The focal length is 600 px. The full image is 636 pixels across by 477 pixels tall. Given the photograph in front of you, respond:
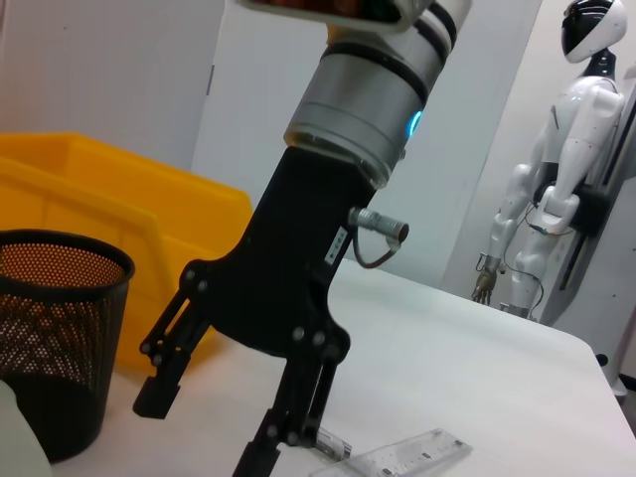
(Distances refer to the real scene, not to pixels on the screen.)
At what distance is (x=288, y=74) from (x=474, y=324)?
1.374 feet

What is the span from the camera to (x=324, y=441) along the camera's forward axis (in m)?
0.400

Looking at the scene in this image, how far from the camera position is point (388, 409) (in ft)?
1.568

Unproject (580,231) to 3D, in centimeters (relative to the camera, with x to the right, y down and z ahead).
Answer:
(84.9, -3.0, 192.5)

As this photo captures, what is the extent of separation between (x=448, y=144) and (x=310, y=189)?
567 millimetres

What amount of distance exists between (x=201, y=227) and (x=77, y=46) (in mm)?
219

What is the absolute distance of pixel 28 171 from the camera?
415mm

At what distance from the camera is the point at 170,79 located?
0.767 metres

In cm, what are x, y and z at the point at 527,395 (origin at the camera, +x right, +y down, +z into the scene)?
(20.3, 14.5, 57.5)

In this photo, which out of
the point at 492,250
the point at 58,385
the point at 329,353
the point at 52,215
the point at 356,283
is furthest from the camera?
the point at 492,250

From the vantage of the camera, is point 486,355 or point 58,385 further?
point 486,355

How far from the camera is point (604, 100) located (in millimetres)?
1739

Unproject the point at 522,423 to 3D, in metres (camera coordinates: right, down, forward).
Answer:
(0.178, 0.155, 0.517)

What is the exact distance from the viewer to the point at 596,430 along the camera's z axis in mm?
542

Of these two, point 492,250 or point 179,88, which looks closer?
point 179,88

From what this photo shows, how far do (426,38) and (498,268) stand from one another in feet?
7.181

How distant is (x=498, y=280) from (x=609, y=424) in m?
1.947

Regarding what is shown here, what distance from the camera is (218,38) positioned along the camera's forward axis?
0.856m

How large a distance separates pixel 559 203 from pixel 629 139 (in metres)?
0.321

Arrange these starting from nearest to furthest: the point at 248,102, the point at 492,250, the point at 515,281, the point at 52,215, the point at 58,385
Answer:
the point at 58,385
the point at 52,215
the point at 248,102
the point at 515,281
the point at 492,250

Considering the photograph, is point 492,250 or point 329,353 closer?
point 329,353

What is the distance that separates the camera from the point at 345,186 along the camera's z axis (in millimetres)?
284

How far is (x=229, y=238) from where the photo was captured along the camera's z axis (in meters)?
0.522
